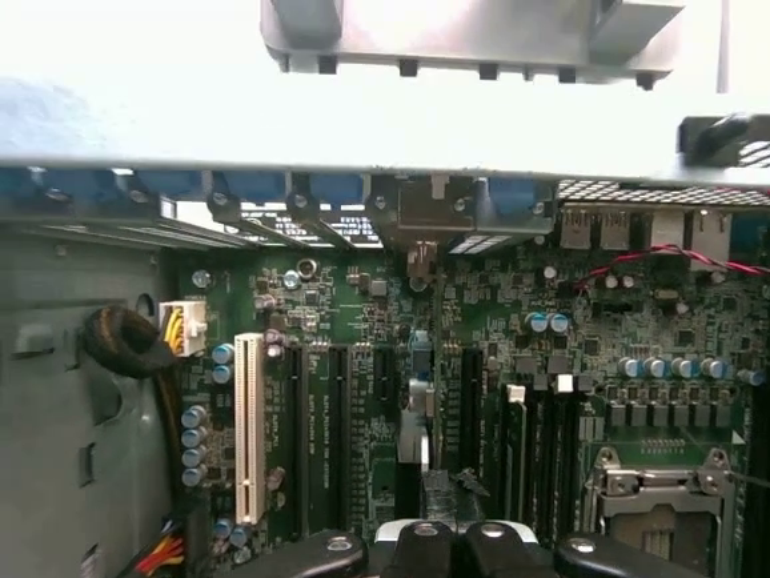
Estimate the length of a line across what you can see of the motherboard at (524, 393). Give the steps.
Physical span ≈ 27.3 cm
Endpoints: (183, 384), (750, 399)
Apparent span = √((750 − 183)² + (399 − 384)²) = 567 px
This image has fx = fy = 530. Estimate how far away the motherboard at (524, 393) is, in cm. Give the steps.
Distance = focal length × physical span / apparent span = 530 × 27.3 / 567 = 25.5 cm
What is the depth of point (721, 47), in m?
0.263
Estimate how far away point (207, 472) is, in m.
0.246
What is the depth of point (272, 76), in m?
0.092
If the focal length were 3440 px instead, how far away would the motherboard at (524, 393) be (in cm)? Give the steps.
Distance = focal length × physical span / apparent span = 3440 × 27.3 / 567 = 165.6 cm
